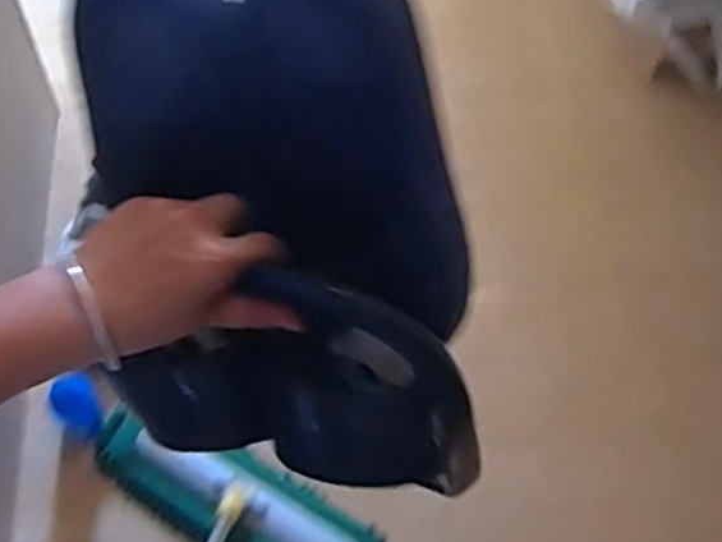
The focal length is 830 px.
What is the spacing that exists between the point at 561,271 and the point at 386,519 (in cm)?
67.3

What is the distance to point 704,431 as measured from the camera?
153.3 centimetres

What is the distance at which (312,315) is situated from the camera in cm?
44.2

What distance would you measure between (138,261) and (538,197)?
4.935 ft

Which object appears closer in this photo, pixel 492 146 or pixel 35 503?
pixel 35 503

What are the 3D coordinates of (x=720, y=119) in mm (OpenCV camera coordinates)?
(712, -306, 1691)

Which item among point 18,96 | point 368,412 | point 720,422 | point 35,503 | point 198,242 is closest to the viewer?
point 198,242

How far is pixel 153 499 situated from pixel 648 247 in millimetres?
1069

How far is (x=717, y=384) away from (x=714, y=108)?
0.551 metres

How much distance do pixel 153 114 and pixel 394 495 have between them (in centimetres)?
99.8

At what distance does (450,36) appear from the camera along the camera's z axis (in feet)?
6.230

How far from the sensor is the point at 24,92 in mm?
956

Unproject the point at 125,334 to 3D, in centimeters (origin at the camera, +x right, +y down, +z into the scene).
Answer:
(-11.8, 3.1, 41.0)

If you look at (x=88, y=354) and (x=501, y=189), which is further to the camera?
(x=501, y=189)

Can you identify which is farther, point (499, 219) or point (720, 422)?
point (499, 219)

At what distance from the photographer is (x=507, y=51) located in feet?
6.119

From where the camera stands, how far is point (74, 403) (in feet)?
4.363

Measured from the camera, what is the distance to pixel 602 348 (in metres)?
1.655

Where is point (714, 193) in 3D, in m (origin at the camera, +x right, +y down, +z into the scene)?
(0.690, -0.156, 1.672)

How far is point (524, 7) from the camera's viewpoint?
1.832 meters

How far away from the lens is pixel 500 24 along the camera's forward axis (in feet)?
6.093

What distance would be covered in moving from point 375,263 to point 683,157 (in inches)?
56.49

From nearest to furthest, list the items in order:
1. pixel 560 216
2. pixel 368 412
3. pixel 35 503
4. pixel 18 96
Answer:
pixel 368 412 → pixel 18 96 → pixel 35 503 → pixel 560 216
